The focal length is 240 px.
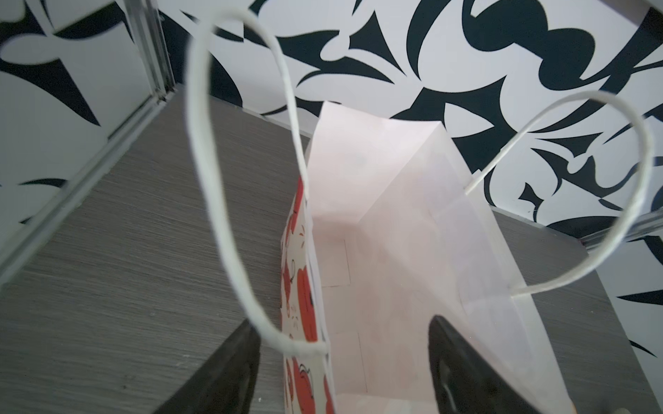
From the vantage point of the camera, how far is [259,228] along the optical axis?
38.8 centimetres

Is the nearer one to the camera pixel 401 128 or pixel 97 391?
pixel 401 128

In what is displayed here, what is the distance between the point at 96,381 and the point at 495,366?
1.217ft

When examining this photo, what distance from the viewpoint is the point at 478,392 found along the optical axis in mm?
63

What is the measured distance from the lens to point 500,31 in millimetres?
342

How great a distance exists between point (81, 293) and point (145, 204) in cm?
11.8

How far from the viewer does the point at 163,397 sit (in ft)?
0.887

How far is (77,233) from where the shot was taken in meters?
0.312

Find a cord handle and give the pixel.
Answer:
[218,214]

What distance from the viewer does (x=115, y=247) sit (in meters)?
0.317

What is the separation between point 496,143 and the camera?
1.621 feet

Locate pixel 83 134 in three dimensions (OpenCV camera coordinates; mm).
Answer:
(-390, -107, 383)

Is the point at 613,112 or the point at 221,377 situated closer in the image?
the point at 221,377

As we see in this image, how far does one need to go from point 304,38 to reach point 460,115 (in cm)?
32.7

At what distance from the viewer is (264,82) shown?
46.8 centimetres

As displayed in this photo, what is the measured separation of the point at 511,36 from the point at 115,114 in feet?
2.212

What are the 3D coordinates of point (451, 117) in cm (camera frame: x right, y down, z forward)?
(24.4, -17.1, 46.5)

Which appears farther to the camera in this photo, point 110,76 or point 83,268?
point 110,76
